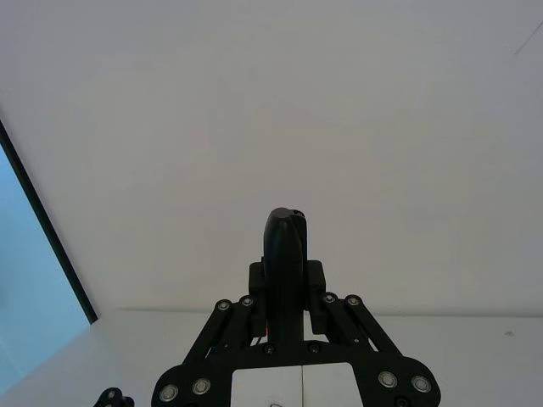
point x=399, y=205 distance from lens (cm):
47
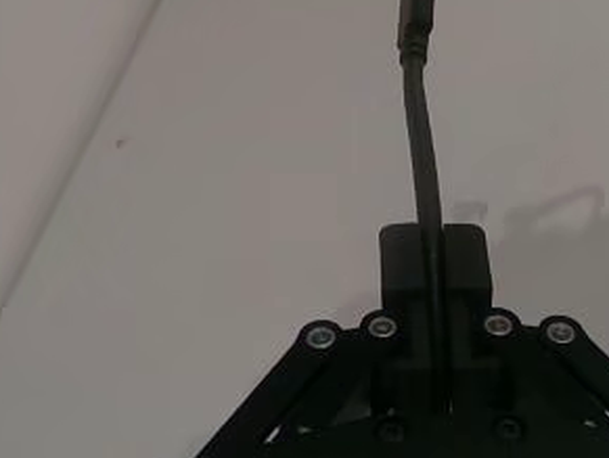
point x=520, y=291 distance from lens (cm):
33
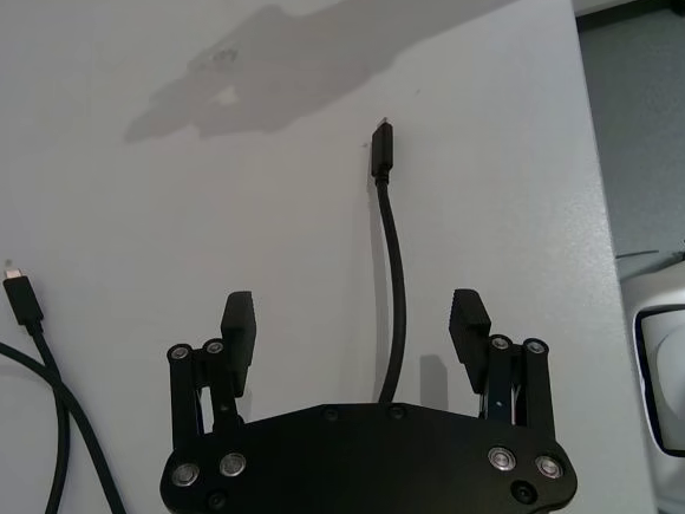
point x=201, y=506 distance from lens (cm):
10
